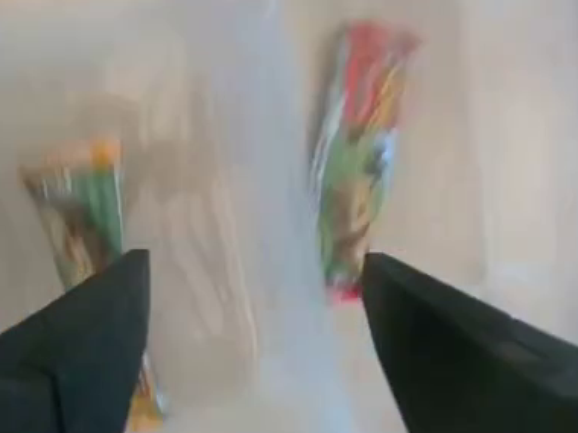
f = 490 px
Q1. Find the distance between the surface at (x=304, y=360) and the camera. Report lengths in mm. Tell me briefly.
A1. Close to 265 mm.

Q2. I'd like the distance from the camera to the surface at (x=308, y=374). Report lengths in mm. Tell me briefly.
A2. 267 mm from the camera.

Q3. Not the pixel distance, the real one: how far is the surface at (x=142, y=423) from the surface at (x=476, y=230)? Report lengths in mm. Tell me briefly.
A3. Close to 203 mm.

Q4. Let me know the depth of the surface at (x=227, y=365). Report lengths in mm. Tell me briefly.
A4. Somewhere near 249 mm.

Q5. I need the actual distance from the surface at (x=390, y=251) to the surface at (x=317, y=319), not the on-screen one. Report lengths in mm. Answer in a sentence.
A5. They're about 52 mm apart.

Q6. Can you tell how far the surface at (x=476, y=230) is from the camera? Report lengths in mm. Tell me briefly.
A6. Looks like 288 mm.

